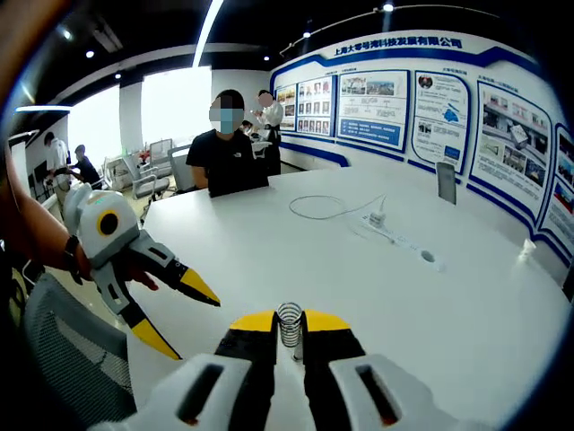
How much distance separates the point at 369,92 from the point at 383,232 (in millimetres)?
2398

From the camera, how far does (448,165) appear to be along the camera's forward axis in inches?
37.83

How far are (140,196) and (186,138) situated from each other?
241.4 cm

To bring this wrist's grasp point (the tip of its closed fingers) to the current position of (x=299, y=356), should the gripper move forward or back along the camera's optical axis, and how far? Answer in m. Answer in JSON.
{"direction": "forward", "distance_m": 0.053}

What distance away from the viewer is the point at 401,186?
816 millimetres

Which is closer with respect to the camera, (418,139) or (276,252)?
(276,252)

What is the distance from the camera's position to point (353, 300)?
26.7 centimetres

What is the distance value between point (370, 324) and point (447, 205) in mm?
780

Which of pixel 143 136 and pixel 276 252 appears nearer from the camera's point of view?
pixel 276 252

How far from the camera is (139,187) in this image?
6.114 feet

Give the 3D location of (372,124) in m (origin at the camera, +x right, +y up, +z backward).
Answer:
(1.075, 1.273, -2.067)

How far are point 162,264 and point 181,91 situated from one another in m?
4.673

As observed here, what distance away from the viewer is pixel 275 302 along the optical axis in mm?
267

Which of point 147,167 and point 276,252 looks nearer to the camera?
point 276,252

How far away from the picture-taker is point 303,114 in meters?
3.225

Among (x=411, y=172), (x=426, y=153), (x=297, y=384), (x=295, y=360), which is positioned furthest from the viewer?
(x=411, y=172)

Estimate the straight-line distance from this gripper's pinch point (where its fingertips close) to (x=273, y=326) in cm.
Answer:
4.7

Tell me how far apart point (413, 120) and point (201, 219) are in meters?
2.250

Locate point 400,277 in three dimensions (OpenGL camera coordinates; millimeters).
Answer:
(209, -105, -305)

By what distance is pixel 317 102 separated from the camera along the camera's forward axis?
278.6 centimetres

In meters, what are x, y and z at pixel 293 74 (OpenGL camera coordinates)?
(0.069, 3.049, -3.030)

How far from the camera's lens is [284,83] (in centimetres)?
337.9

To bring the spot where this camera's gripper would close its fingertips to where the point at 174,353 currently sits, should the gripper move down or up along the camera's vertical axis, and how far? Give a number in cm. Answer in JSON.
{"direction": "down", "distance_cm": 5.7}

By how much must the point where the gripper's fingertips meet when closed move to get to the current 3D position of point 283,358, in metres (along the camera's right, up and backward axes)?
(-0.012, -0.105, -0.061)

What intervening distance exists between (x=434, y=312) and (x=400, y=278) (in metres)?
0.099

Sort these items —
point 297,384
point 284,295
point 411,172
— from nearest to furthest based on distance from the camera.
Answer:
point 297,384 < point 284,295 < point 411,172

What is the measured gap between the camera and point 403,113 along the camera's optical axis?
5.366ft
